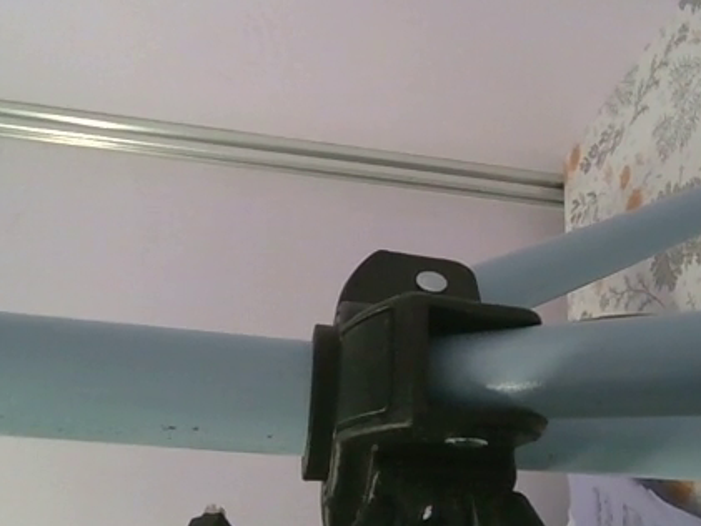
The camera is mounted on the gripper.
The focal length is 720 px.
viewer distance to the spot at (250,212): 815 mm
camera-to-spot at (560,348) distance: 89 mm
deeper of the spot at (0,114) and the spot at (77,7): the spot at (0,114)
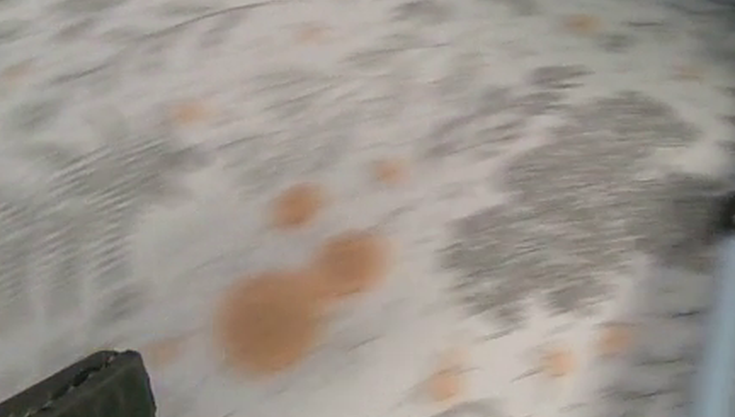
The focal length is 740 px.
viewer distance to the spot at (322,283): 334 mm
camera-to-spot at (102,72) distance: 403 mm
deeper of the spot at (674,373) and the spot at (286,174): the spot at (286,174)
